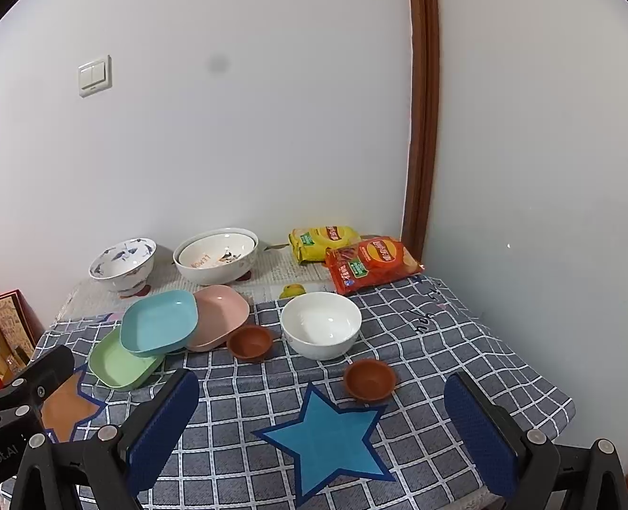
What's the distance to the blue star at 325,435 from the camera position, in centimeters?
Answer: Around 31.1 centimeters
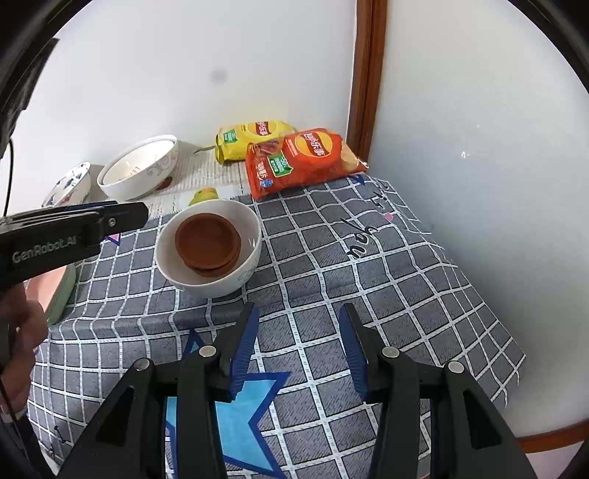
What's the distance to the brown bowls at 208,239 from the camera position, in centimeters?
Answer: Around 24.3 centimeters
